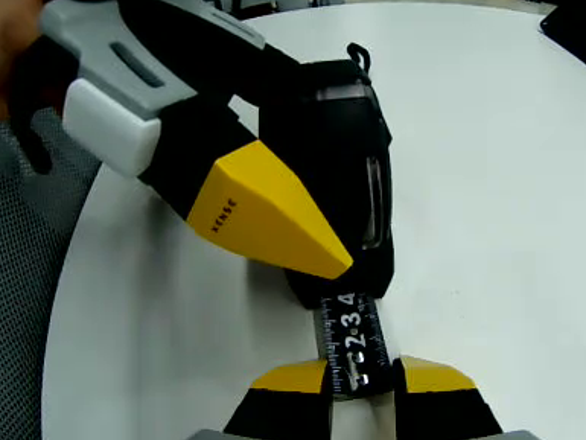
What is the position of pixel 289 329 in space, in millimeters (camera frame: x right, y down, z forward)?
(-3, 48, 138)

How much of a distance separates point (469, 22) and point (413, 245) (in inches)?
15.20

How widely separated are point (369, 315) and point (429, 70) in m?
0.240

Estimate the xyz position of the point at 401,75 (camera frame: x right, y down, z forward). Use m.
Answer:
(0.092, -0.129, 0.254)

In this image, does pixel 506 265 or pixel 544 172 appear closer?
pixel 506 265

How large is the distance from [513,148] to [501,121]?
3.4cm

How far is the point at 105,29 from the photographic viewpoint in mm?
93

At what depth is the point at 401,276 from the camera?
143mm

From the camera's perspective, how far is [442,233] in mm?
152

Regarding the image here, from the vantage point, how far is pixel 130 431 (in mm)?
116

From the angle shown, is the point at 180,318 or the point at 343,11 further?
the point at 343,11

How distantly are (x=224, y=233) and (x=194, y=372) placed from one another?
7.8cm

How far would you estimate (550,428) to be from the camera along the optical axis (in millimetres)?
82

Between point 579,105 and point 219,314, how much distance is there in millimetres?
342

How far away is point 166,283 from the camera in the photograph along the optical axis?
0.536 feet

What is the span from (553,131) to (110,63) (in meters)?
0.281

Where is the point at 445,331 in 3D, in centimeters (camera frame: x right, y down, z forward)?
(6.4, 4.9, 12.3)

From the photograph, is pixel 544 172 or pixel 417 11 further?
pixel 417 11

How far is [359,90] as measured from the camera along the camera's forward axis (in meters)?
0.097

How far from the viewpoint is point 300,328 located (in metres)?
0.138

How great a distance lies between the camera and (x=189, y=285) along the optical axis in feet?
0.527

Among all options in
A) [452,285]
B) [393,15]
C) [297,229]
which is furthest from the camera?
[393,15]

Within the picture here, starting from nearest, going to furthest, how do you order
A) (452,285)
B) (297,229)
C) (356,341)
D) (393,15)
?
(297,229), (356,341), (452,285), (393,15)
